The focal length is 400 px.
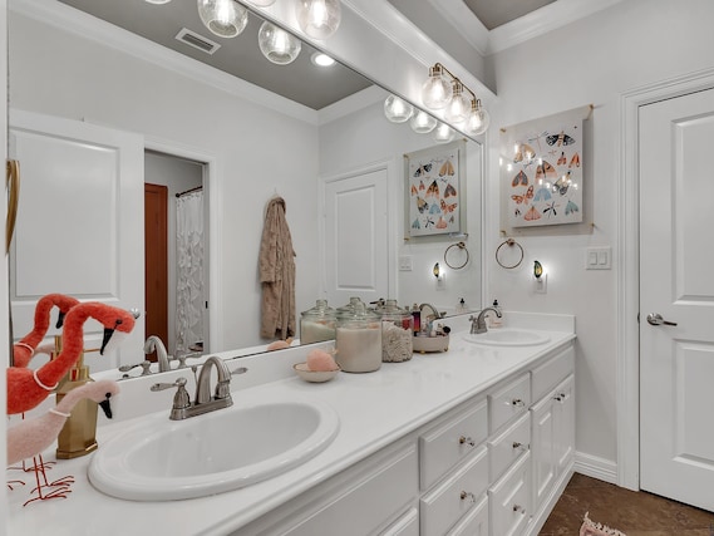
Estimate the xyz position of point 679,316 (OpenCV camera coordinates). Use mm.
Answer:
(1538, 233, 1883)

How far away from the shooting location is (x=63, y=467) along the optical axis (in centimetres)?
78

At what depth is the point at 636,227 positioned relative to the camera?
199 cm

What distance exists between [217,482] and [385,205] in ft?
4.81

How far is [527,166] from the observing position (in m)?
2.31

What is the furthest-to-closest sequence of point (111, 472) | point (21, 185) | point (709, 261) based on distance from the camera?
point (709, 261) → point (21, 185) → point (111, 472)

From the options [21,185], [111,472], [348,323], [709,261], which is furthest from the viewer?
[709,261]

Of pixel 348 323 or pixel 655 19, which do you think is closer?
pixel 348 323

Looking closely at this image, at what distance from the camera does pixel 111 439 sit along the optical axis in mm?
853

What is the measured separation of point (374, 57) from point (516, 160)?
109 cm

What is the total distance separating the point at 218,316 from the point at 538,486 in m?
1.48

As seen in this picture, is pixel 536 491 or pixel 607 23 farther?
pixel 607 23

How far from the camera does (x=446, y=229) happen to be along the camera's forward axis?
7.62 ft

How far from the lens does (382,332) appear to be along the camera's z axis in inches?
62.7

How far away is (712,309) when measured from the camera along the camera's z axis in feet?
5.90

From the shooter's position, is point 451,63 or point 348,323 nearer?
point 348,323

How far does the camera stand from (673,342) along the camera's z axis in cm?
191

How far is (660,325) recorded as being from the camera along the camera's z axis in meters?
1.94

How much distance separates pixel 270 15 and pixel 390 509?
4.87ft

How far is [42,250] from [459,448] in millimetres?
1173

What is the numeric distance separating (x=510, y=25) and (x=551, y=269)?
1.45m

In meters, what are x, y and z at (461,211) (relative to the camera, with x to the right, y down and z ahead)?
(0.63, -0.34, 2.40)

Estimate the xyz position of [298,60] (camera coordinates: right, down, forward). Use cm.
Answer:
(-21, -75, 146)
